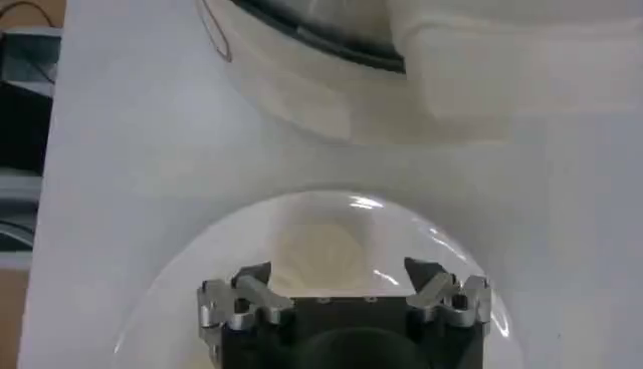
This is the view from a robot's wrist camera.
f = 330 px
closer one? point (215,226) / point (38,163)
point (215,226)

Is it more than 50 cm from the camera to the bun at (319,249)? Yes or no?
no

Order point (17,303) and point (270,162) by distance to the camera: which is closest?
point (270,162)

